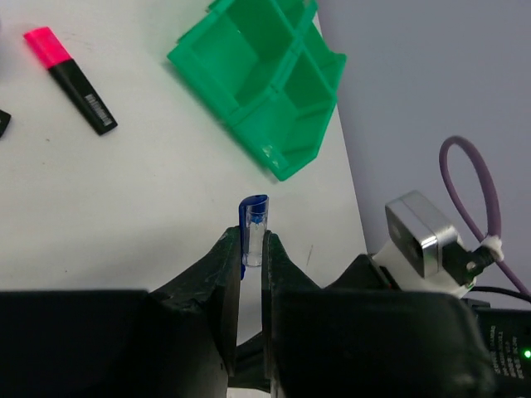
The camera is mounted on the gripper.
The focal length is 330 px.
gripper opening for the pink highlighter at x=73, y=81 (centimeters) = 2.5
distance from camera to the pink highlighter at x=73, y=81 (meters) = 0.307
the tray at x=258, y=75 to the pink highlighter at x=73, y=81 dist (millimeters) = 261
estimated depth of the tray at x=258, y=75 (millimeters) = 488
